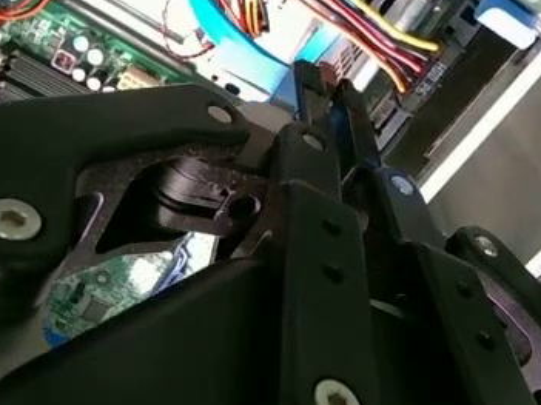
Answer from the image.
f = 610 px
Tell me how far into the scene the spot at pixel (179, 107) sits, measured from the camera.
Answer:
Close to 109 mm.
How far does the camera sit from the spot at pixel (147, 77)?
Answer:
That's 322 mm.
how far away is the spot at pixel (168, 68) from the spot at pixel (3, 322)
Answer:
Somewhere around 269 mm.
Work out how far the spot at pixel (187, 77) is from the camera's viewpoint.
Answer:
Approximately 330 mm.
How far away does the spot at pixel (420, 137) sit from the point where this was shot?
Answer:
188 mm.
